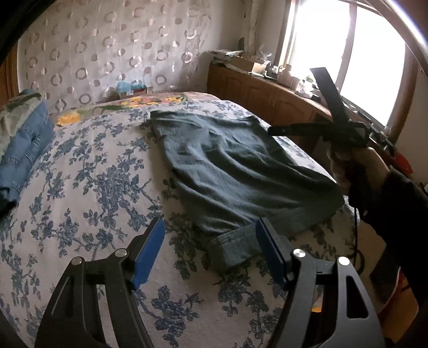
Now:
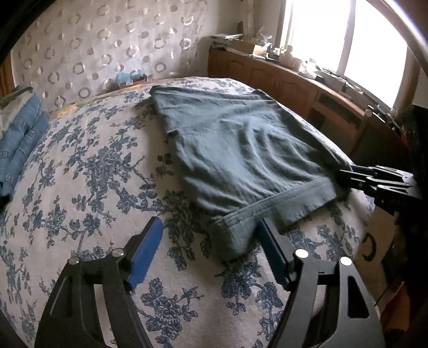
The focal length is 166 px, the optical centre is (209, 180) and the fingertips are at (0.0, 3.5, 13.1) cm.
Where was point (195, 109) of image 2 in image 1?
[194, 135]
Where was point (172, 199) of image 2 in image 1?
[177, 220]
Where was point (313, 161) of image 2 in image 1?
[300, 188]
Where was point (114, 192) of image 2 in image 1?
[125, 210]
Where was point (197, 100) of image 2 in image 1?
[195, 126]
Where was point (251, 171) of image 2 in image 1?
[244, 198]
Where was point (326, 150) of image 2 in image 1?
[313, 178]
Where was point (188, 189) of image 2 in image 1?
[190, 212]
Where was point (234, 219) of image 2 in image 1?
[226, 238]
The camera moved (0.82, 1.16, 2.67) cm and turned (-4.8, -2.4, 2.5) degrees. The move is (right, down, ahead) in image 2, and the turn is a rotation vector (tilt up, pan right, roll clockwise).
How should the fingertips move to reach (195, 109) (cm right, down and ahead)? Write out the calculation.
Same point in image 1: (194, 135)
Lens distortion: too large to triangulate
Depth by eye: about 23.0 cm
Right of the camera: about -2.1 cm
Down from the camera: about -10.6 cm
Offset = (right, down, depth) - fingertips = (-2.1, -10.6, 23.0) - (0.0, 3.5, 13.1) = (-2.1, -14.1, 9.9) cm
Would the fingertips close on that exact spot? no
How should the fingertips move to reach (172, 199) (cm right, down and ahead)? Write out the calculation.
Same point in image 1: (177, 220)
Lens distortion: small
Without the rotation = (177, 220) rotated by (4.8, 2.4, -2.5) degrees = (186, 206)
Disparity in x = 186 - 172 = 14 px
Pixels from centre = 186 - 209 = -23 px
Depth = (focal length * move right - pixels from centre * move ahead) / disparity = (166 * 0.82 - (-23) * 2.67) / 14 = (136.12 - (-61.41)) / 14 = 197.53 / 14 = 14.1 cm
Right of the camera = (x - centre x) * depth / focal length = (172 - 209) * 14.1 / 166 = -3.1 cm
Down from the camera = (y - centre y) * depth / focal length = (199 - 180) * 14.1 / 166 = 1.6 cm
Offset = (right, down, depth) - fingertips = (-3.1, 1.6, 14.1) - (0.0, 3.5, 13.1) = (-3.1, -1.9, 1.0) cm
Would the fingertips close on that exact spot? no
